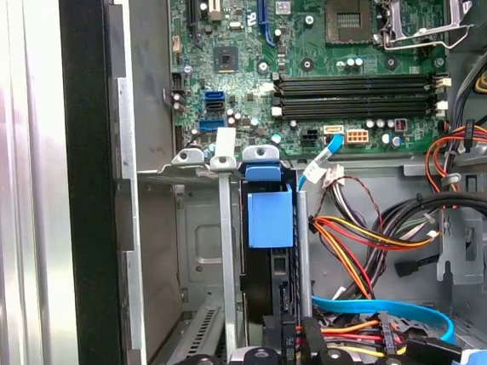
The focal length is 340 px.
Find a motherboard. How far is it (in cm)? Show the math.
Pixel: (292, 69)
Opposite edges: (172, 74), (444, 74)
Size in pixels = 444 - 172 = 272 px
Physical size ≈ 23.5 cm
Distance from the camera = focal length * physical size / size in pixels = 340 * 23.5 / 272 = 29.4 cm
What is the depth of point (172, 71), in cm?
29.3
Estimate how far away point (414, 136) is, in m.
0.301
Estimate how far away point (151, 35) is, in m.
0.256
